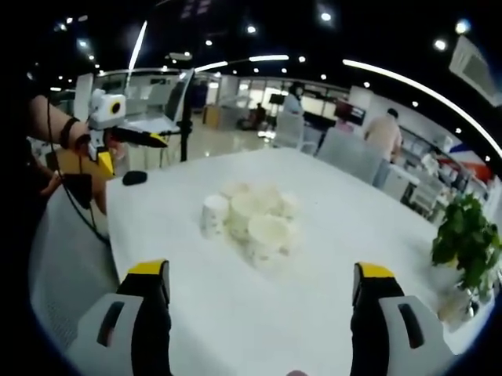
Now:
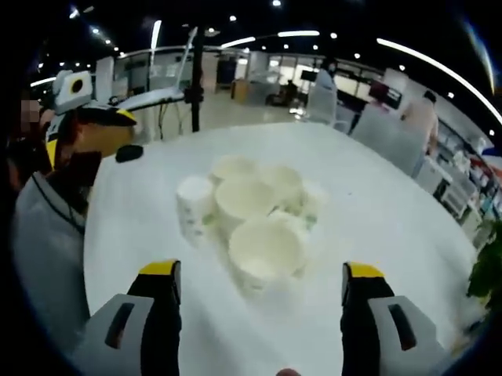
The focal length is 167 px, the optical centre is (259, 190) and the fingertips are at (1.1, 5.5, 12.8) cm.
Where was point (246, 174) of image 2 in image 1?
[244, 192]
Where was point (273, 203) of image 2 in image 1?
[265, 209]
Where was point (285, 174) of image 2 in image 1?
[270, 191]
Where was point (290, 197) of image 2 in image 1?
[274, 205]
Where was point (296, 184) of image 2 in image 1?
[277, 196]
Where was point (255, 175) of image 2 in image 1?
[250, 193]
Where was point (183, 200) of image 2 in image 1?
[210, 210]
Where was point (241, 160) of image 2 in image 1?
[239, 183]
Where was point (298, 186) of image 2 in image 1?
[278, 197]
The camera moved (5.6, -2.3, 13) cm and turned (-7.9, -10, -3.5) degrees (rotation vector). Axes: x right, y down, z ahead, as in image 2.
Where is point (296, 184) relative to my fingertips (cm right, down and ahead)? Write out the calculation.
Match in image 1: (277, 196)
Lens distortion: too large to triangulate
Estimated depth: about 24.5 cm
Right of the camera: about 5.6 cm
Down from the camera: about -0.9 cm
From the fingertips = (right, down, depth) - fingertips = (5.6, -0.9, 24.5) - (1.1, 5.5, 12.8) = (4.5, -6.4, 11.7) cm
Is that point where the fingertips would close? no
